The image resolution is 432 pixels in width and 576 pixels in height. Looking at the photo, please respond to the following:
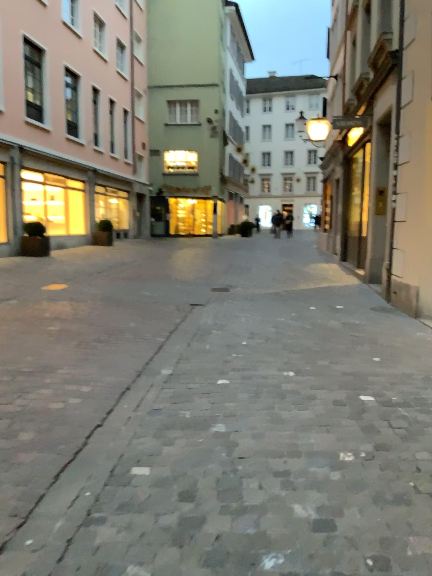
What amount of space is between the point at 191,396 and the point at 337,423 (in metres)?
1.02

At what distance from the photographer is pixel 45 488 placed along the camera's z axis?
2225mm

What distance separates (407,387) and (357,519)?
5.52 feet

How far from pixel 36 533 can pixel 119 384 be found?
1.66 meters

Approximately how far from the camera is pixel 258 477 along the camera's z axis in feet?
7.56

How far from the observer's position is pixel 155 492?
2.19m

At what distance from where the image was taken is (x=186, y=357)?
166 inches

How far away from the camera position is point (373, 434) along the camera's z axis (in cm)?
273

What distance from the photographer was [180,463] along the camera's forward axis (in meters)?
2.44

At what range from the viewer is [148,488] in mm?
2223

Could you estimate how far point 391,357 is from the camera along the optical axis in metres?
4.12

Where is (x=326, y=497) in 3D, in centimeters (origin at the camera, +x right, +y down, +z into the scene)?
(49, 95, 212)

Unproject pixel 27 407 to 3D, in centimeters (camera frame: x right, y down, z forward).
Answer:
(-122, 81, 309)

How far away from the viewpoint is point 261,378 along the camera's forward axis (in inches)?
146

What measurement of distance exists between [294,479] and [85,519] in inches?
37.9

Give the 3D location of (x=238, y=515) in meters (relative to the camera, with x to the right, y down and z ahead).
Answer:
(0.10, 0.98, 2.00)
